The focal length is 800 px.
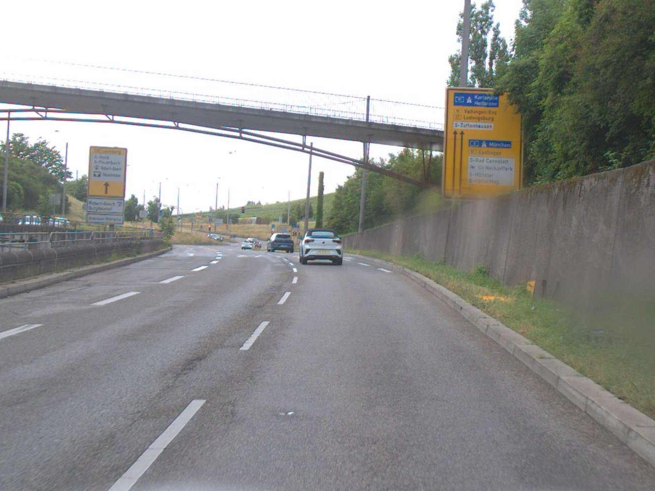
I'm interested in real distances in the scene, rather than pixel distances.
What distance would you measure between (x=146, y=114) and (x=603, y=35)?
108 ft

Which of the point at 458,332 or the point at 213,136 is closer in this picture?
the point at 458,332

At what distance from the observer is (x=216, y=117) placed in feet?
138

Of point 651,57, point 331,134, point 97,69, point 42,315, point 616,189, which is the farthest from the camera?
point 331,134

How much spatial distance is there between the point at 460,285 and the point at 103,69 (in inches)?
1136

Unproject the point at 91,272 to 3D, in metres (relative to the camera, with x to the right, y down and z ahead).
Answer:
(-7.02, 0.76, 24.54)

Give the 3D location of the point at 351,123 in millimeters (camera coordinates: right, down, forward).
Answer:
(1281, -6104, 42160)

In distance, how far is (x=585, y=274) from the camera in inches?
493

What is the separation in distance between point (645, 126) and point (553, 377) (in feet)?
30.3

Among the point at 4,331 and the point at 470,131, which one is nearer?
the point at 4,331

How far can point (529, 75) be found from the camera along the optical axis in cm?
2594

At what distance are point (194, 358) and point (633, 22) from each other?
8651mm

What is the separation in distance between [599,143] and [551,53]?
3.86m

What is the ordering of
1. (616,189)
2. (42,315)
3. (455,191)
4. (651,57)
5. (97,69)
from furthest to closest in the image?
1. (97,69)
2. (455,191)
3. (42,315)
4. (651,57)
5. (616,189)

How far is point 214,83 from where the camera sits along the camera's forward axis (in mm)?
41659

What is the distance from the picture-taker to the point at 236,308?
611 inches

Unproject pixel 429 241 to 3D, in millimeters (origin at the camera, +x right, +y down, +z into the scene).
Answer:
(4367, -140, 34131)

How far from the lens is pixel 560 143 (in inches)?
794

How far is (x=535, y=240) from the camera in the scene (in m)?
16.3

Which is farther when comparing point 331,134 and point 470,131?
point 331,134

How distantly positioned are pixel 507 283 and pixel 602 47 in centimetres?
645

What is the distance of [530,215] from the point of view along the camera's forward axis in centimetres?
1702

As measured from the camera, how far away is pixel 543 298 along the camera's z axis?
14805mm
